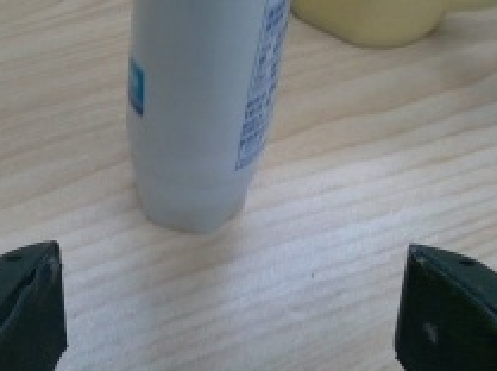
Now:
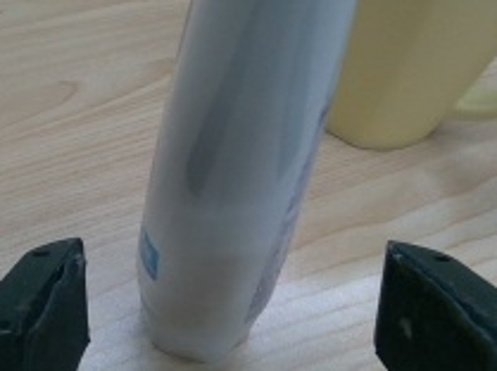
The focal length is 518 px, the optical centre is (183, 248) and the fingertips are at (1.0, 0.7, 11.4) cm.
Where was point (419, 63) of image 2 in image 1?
out of view
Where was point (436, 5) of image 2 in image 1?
out of view
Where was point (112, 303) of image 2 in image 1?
[102, 183]
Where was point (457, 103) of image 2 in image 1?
out of view
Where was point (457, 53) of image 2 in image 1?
out of view
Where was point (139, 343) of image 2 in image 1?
[131, 216]
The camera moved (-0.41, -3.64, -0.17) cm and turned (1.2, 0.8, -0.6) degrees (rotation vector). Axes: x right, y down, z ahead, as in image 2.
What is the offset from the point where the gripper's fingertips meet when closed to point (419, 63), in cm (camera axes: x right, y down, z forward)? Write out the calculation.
Match in image 1: out of view, so can't triangulate
Depth ≈ 17.5 cm
Right of the camera = (x − centre x) × depth ÷ focal length = (419 − 183) × 17.5 ÷ 518 = 8.0 cm
Down from the camera = (y − centre y) × depth ÷ focal length = (63 − 248) × 17.5 ÷ 518 = -6.2 cm
Offset = (right, down, depth) − fingertips = (8.0, -6.2, 17.5) − (1.0, 0.7, 11.4) = (7.0, -6.9, 6.1) cm
If I closed now, would that point be between the fingertips? no
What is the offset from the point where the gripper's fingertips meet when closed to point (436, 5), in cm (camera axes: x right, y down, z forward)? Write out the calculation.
Match in image 1: out of view, so can't triangulate
Depth ≈ 15.6 cm
Right of the camera = (x − centre x) × depth ÷ focal length = (436 − 183) × 15.6 ÷ 518 = 7.6 cm
Down from the camera = (y − centre y) × depth ÷ focal length = (5 − 248) × 15.6 ÷ 518 = -7.3 cm
Offset = (right, down, depth) − fingertips = (7.6, -7.3, 15.6) − (1.0, 0.7, 11.4) = (6.6, -8.0, 4.2) cm
If I closed now, would that point be between the fingertips? no
